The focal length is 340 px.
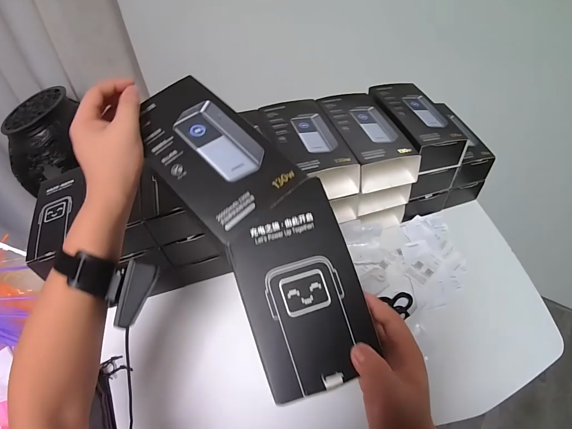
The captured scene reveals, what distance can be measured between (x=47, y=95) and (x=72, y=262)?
1.095 metres

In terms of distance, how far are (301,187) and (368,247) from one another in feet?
1.047

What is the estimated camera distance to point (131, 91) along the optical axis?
0.980ft

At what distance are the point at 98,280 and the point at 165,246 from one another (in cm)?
19.4

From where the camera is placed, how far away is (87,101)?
273 millimetres

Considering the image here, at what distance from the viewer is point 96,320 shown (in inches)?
10.74

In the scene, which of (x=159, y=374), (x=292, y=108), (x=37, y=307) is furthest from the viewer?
(x=292, y=108)

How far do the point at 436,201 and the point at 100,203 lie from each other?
0.564m

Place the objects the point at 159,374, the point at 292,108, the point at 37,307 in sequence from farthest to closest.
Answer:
the point at 292,108 > the point at 159,374 > the point at 37,307

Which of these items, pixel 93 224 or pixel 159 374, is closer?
pixel 93 224

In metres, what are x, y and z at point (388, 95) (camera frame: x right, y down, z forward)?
(0.185, -0.215, 0.568)

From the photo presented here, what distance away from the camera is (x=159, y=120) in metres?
0.321

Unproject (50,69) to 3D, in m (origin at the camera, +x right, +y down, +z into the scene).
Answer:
(-0.922, -0.619, 1.052)

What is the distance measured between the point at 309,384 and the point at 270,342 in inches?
1.86

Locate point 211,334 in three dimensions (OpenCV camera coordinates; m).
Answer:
(-0.114, 0.186, 0.497)

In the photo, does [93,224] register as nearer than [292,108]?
Yes

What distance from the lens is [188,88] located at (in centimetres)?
34.2

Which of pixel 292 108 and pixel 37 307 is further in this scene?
pixel 292 108

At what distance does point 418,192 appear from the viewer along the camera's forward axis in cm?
55.9

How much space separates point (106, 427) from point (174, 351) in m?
0.167

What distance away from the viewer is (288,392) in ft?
0.797

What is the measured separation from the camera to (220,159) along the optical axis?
0.310 meters

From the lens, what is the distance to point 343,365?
0.834 ft
